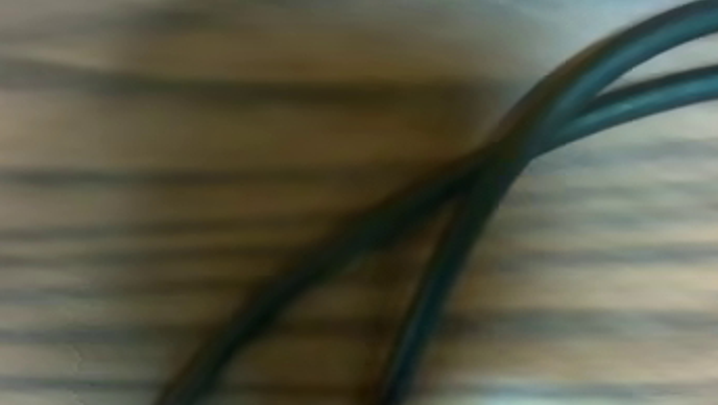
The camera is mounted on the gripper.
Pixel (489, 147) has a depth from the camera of 0.088 m.
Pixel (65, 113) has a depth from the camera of 0.087 m.
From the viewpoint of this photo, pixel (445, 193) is 0.089 m away.
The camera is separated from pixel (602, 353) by 0.094 m.
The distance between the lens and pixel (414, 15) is 0.085 m.
